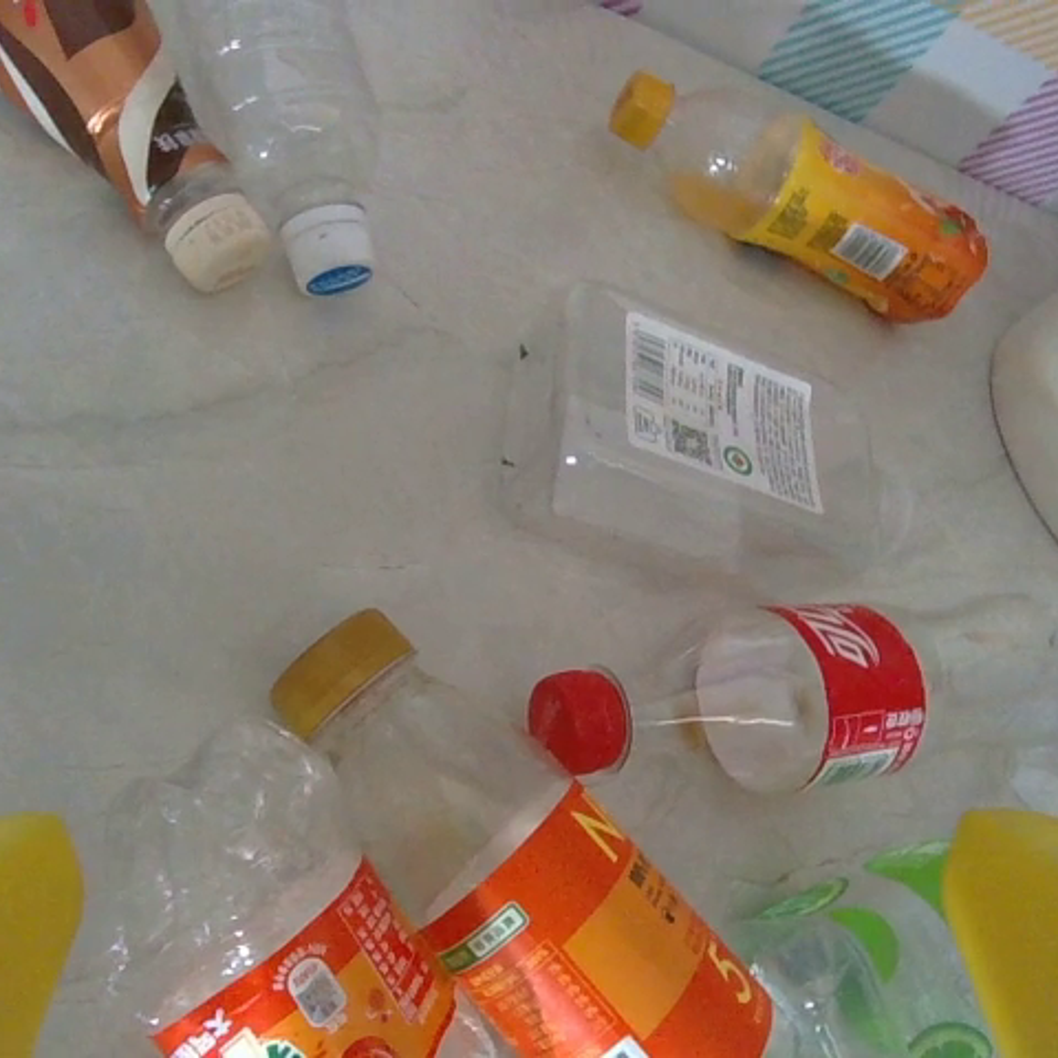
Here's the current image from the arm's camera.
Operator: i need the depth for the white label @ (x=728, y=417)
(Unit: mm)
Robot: About 316 millimetres.
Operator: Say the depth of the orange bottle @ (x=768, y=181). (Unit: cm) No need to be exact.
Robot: About 41 centimetres.
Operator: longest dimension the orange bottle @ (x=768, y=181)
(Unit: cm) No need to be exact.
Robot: About 20 centimetres.
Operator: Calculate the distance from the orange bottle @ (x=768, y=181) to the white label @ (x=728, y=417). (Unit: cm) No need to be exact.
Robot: About 16 centimetres.
